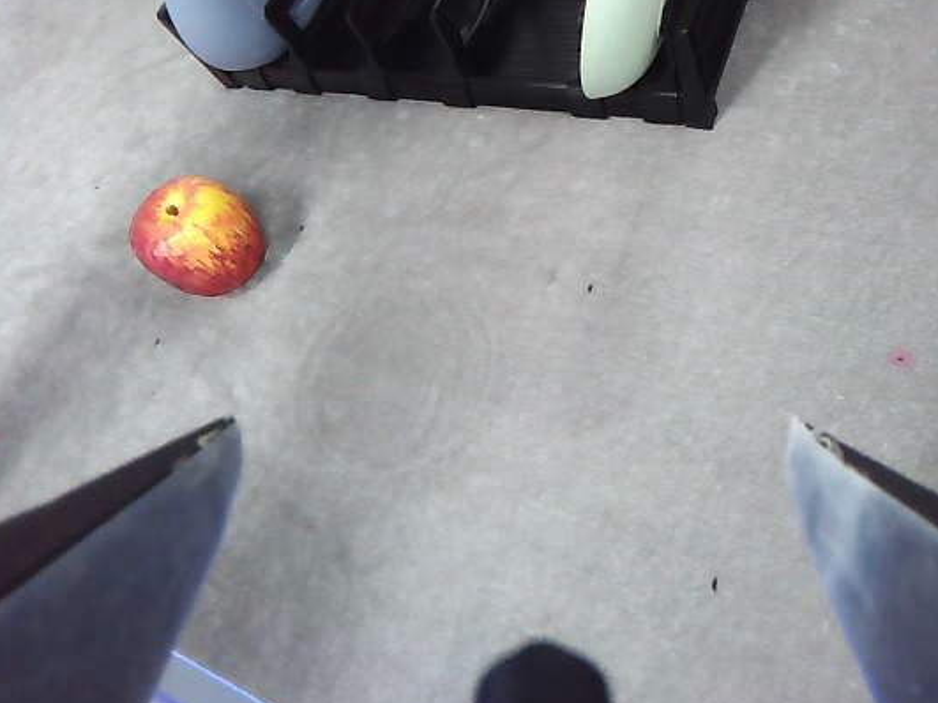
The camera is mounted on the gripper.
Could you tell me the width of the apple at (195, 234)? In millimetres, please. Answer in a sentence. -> Edge to edge, the apple at (195, 234) spans 78 mm.
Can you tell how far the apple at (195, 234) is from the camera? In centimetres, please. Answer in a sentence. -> The camera sees the apple at (195, 234) at a depth of 48.1 cm.
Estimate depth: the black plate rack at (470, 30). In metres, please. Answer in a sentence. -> Seen from the camera, the black plate rack at (470, 30) lies at a depth of 0.523 m.
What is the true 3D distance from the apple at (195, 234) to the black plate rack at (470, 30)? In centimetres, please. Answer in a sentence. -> The direct distance between the apple at (195, 234) and the black plate rack at (470, 30) works out to 21.6 cm.
